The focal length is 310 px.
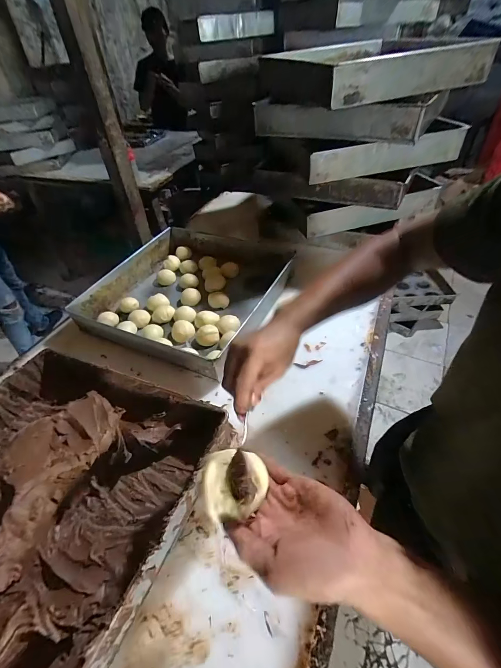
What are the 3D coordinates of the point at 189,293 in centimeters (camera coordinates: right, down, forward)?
(-15.2, -10.2, 76.5)

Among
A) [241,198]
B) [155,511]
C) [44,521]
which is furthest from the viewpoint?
[241,198]

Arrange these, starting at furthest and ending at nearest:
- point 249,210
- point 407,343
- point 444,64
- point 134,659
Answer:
point 407,343, point 249,210, point 444,64, point 134,659

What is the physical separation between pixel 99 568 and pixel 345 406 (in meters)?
0.41

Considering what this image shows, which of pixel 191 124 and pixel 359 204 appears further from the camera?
pixel 191 124

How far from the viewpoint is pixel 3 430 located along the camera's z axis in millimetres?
542

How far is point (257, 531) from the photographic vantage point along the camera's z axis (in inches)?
10.07

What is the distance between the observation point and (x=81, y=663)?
0.902ft

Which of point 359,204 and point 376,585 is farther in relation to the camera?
point 359,204

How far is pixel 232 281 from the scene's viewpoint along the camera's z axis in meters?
0.80

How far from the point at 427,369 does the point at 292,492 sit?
1.66 meters

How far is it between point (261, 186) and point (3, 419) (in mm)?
790

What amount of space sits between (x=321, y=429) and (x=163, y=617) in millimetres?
315

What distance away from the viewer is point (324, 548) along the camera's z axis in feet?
0.74

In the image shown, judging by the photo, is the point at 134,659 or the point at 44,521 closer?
the point at 134,659

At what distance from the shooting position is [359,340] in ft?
2.09

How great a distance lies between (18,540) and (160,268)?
686 mm

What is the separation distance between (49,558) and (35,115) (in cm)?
217.9

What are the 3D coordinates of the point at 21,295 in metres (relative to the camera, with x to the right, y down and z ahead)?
(-1.395, -0.232, 1.855)

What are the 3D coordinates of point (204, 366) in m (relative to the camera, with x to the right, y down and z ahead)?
(-0.084, 0.061, 0.564)

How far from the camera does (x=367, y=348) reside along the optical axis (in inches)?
24.12

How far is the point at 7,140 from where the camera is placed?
1745 mm

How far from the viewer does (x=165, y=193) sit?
6.861 ft
